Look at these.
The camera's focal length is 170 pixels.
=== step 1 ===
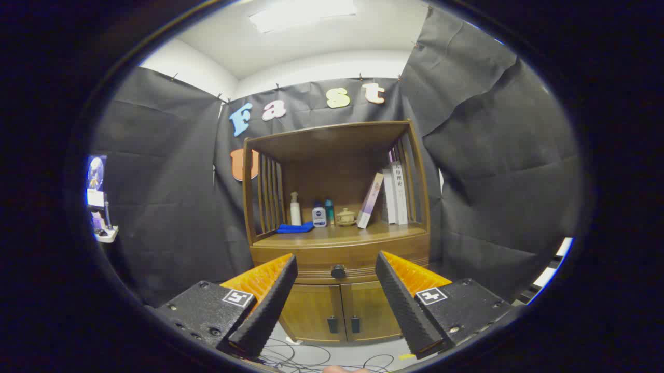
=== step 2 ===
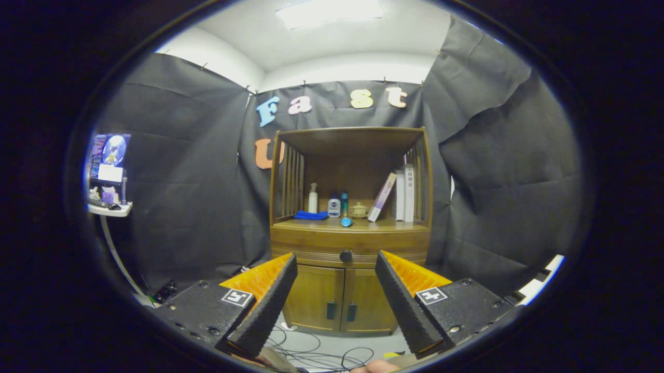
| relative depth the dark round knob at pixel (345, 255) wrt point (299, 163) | -14.7 in. |
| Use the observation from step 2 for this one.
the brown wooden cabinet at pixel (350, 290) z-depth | 19.0 in. |
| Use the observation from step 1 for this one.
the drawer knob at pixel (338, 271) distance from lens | 15.4 in. |
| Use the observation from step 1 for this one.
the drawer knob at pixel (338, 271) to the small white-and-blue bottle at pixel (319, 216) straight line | 15.6 in. |
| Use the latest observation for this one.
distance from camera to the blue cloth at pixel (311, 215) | 29.6 in. |
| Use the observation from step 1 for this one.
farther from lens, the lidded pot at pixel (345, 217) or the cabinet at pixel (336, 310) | The lidded pot. |
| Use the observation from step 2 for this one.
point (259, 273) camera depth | 3.9 in. |
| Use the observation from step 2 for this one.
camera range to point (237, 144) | 48.5 in. |
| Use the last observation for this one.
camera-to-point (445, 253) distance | 36.4 in. |
